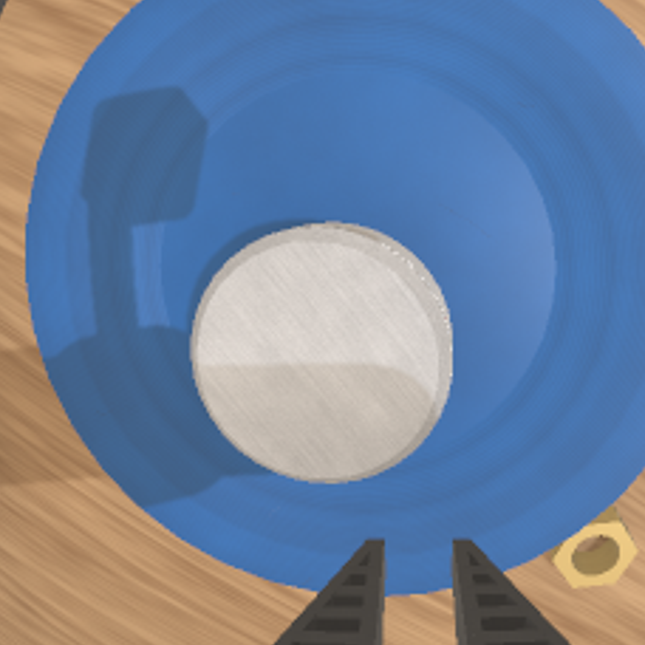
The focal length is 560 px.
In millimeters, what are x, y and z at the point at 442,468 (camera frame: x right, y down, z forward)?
(46, 55, 203)

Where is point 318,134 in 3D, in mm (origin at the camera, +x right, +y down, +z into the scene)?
(-3, -66, 188)

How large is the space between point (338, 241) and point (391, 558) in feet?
0.41

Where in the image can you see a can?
(323, 352)

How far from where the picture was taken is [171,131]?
0.639ft

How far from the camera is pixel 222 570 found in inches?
9.68

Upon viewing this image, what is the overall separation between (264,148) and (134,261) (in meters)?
0.07

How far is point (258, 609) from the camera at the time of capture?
0.812 feet

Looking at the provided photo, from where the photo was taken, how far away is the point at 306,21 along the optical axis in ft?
0.57

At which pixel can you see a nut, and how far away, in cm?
(598,558), 19.7 cm

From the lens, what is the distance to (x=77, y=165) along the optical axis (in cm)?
19.5

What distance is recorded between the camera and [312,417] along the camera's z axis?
174 millimetres

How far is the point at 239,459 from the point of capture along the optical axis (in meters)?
0.22

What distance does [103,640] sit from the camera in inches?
11.07

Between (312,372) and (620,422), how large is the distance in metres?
0.11

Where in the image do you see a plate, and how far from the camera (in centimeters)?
(422, 148), 18.2 centimeters
